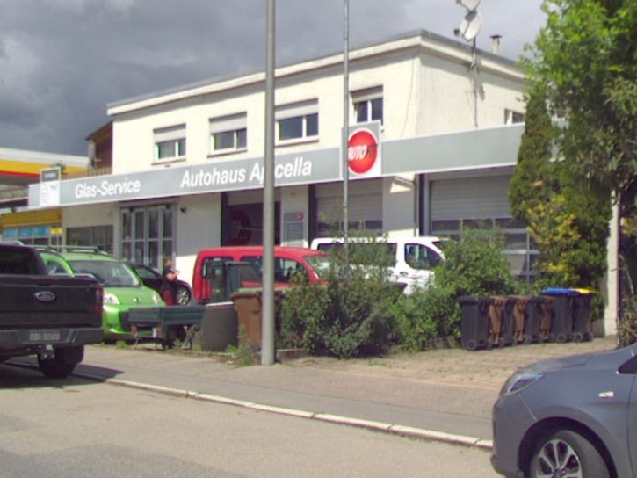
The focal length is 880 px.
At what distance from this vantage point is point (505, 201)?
21.5 metres

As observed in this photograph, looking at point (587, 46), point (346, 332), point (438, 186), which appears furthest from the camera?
point (438, 186)

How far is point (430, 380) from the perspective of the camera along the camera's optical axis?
36.7 ft

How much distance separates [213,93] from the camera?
29.4 metres

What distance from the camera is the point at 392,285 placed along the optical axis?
14151 mm

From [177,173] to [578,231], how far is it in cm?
1517

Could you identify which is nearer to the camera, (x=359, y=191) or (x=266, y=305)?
(x=266, y=305)

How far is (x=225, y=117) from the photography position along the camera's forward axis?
29.2 meters

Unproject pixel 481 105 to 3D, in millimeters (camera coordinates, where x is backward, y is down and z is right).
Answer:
(-25359, -3769, 4802)

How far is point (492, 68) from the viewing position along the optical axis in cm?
2556

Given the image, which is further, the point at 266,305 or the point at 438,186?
the point at 438,186

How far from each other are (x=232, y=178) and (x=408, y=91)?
670cm

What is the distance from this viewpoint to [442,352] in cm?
1528

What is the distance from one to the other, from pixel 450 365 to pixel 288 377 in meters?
2.75

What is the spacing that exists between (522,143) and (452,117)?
4572 mm

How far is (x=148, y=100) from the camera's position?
106 ft

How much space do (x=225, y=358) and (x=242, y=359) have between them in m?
0.51

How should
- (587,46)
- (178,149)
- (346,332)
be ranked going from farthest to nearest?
(178,149) → (346,332) → (587,46)

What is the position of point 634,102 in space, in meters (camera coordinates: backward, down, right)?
(-8.44, -1.31, 3.11)

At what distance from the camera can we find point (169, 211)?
31.1 m

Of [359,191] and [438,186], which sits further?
[359,191]

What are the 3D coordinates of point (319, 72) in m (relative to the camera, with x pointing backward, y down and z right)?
(-26.21, -4.83, 0.04)

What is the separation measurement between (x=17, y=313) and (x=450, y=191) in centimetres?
1410
